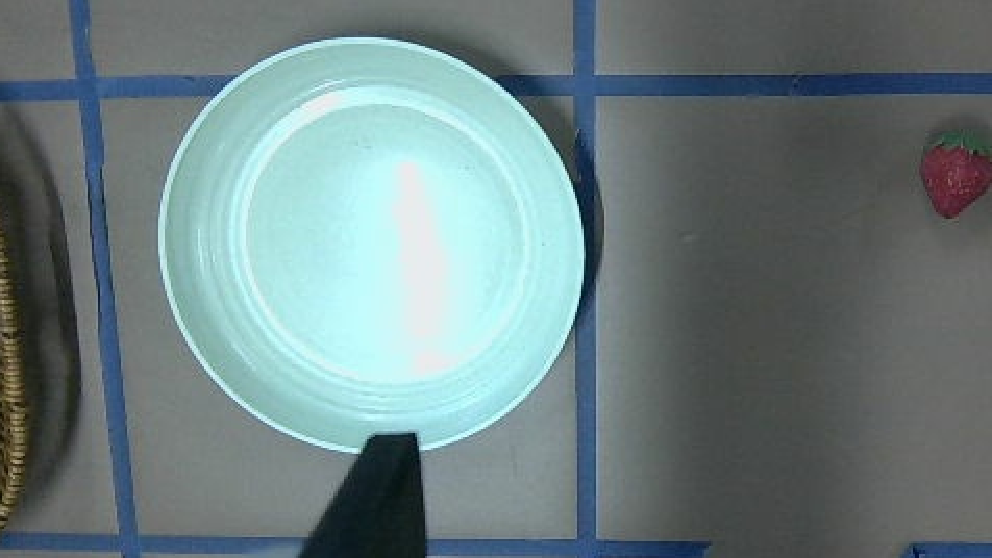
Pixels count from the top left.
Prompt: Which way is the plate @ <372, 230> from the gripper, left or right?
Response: Left.

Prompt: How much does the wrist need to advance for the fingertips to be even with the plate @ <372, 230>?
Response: 307 millimeters.

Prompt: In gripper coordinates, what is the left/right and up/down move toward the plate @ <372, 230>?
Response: 148 millimeters left, then 28 millimeters down.

